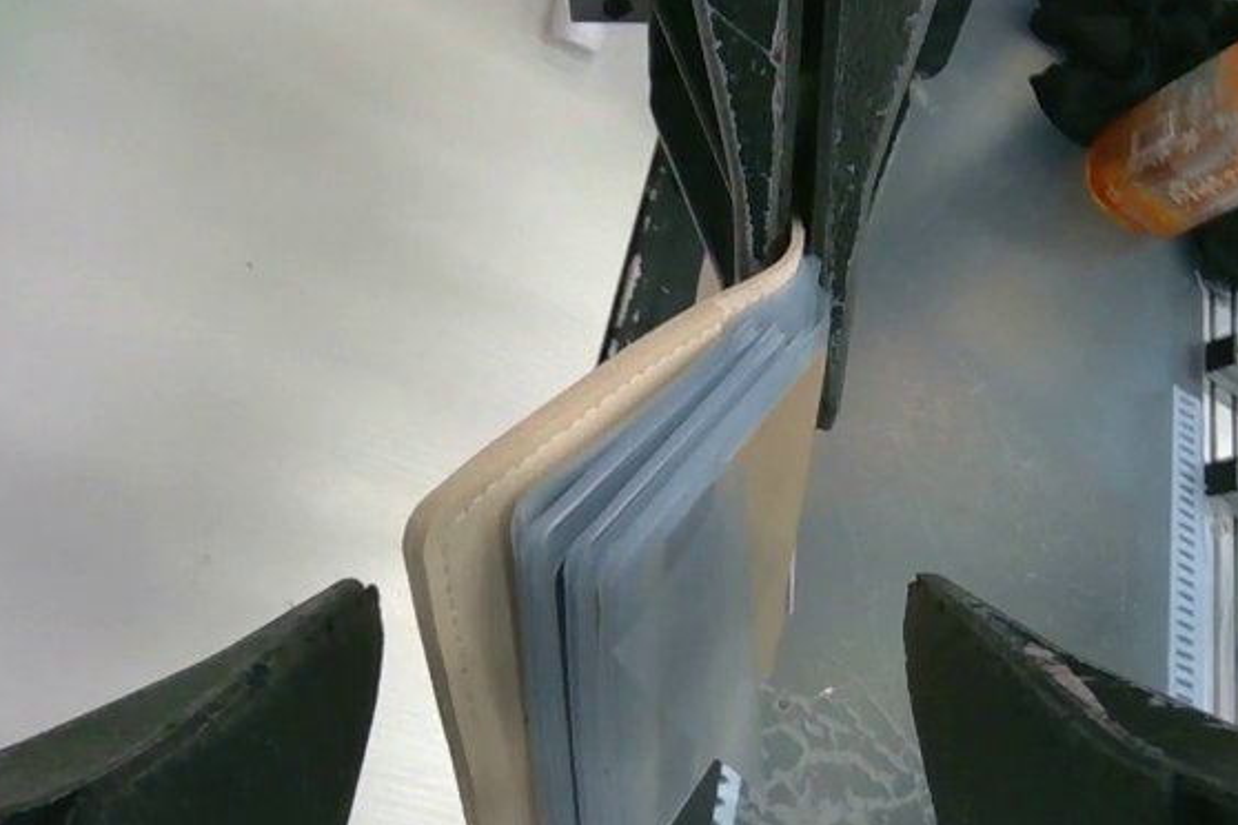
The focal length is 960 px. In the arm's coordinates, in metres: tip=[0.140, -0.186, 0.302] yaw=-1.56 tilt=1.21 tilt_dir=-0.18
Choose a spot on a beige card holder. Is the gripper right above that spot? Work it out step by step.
Beige card holder: pixel (458, 544)
Going straight down, the gripper lands at: (639, 595)
Error right in the image: about -0.038 m
Error up in the image: about -0.003 m
Image right, in the arm's axes = (cos(yaw), sin(yaw)) = (cos(-1.56), sin(-1.56)) = (0.011, -1.000)
Image up, in the arm's axes = (-sin(yaw), cos(yaw)) = (1.000, 0.011)
Move = error right * image right + error up * image up = -0.038 * (0.011, -1.000) + (-0.003) * (1.000, 0.011) = (-0.003, 0.038) m
Goal = tip + move = (0.140, -0.186) + (-0.003, 0.038) = (0.137, -0.148) m
Distance to move = sqrt((-0.003)^2 + 0.038^2) = 0.038 m
Lined up (within 0.02 m)? 0.038 >= 0.02, so no
